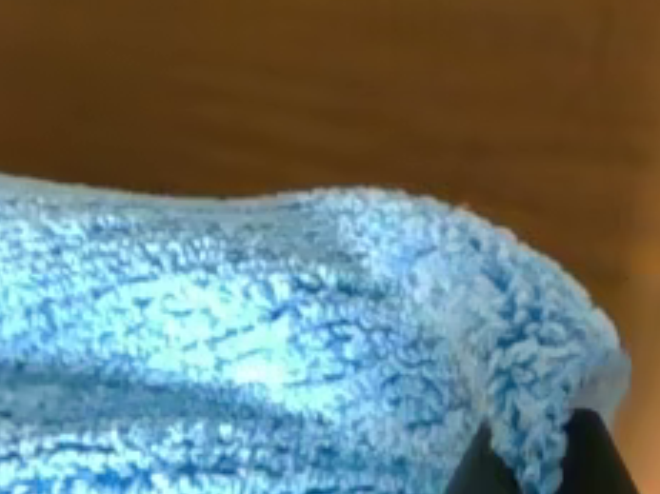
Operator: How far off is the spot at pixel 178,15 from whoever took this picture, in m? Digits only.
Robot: 0.364
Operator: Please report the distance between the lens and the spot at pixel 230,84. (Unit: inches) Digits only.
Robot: 14.1
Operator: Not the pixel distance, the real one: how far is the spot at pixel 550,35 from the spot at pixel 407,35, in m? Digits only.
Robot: 0.053
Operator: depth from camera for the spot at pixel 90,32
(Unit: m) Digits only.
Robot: 0.371
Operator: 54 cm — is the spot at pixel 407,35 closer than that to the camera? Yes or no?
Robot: Yes.
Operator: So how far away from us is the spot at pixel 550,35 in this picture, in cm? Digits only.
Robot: 33.1
